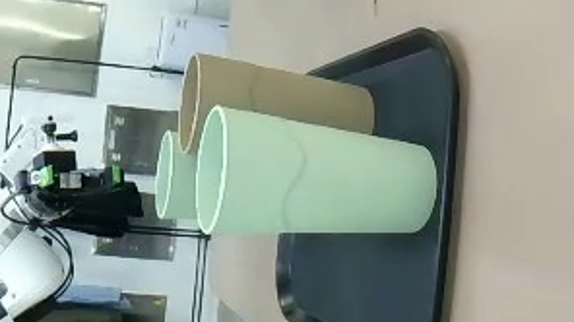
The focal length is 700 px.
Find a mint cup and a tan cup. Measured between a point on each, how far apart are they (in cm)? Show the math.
Mint cup: at (272, 175), depth ≈ 44.5 cm
Tan cup: at (216, 80), depth ≈ 55.0 cm
Gap in the image plane ≈ 8.7 cm
Depth gap = 55.0 − 44.5 = 10.5 cm
Distance = √(gap in the image plane² + depth gap²) = √(8.7² + 10.5²) = 13.6 cm
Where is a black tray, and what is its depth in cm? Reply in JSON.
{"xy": [367, 293], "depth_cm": 58.0}
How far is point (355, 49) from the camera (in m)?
0.649
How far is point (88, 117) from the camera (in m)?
4.241
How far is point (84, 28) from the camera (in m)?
4.246
